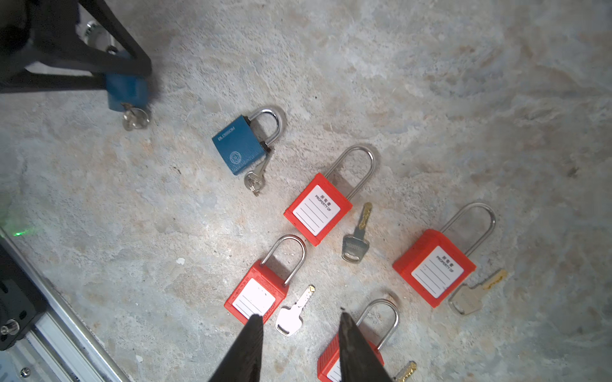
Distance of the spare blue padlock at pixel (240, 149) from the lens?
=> The spare blue padlock at pixel (240, 149) sits about 18.8 centimeters away.
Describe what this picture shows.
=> Several red and blue padlocks and their keys are spread out on a mottled grey surface, with dark gripper fingers reaching in from the bottom and another dark gripper-like object at the top left.
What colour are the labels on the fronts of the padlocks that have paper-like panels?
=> The labels are white.
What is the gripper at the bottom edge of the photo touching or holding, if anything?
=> Nothing clearly held; its fingers are over a padlock.
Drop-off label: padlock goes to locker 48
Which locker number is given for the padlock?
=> The padlock should go to locker 48.
